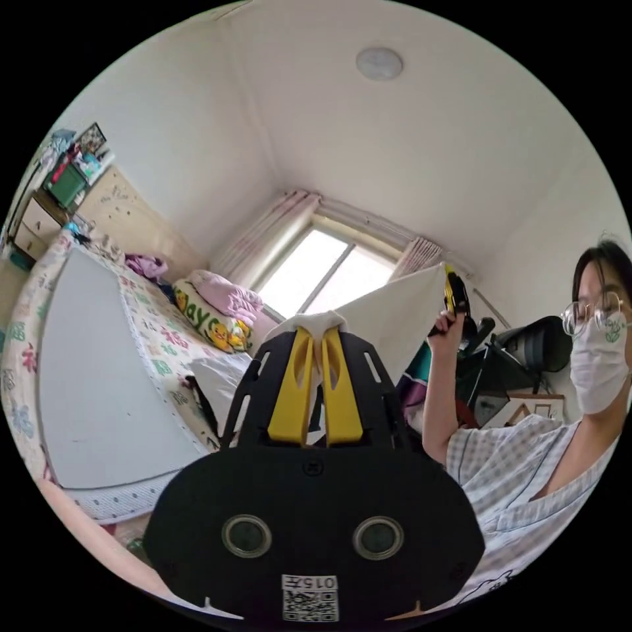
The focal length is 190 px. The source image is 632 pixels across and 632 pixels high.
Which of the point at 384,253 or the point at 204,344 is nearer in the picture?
the point at 204,344

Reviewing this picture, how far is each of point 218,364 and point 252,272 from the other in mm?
1762

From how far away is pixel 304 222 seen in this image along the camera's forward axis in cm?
251.7

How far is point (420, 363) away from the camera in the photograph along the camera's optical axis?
49.97 inches

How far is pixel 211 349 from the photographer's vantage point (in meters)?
1.398

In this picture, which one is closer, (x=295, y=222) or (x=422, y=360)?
(x=422, y=360)

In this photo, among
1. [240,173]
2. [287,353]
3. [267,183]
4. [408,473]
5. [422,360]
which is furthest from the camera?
[267,183]

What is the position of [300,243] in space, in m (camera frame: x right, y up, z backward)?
(-0.259, 1.201, -2.628)

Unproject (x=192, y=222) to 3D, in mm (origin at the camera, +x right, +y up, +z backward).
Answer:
(-1630, 1312, -1865)

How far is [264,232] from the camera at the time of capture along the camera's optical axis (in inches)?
92.68

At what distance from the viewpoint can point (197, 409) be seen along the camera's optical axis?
606 millimetres

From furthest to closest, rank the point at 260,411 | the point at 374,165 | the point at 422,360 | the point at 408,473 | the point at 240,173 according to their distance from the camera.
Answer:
1. the point at 240,173
2. the point at 374,165
3. the point at 422,360
4. the point at 260,411
5. the point at 408,473

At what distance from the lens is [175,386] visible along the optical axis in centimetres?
62.0

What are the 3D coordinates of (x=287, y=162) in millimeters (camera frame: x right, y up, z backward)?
(-446, 2350, -2087)

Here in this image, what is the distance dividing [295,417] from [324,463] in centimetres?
2.3

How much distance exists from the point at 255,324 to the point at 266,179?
2315 millimetres

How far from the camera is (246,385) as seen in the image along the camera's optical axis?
7.8 centimetres

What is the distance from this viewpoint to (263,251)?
2265 millimetres

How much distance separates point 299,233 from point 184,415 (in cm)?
271.0

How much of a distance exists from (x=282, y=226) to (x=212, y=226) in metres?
1.020

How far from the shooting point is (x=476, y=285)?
2019mm

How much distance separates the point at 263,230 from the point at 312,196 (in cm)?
93.9

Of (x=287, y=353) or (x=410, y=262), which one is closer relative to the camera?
(x=287, y=353)
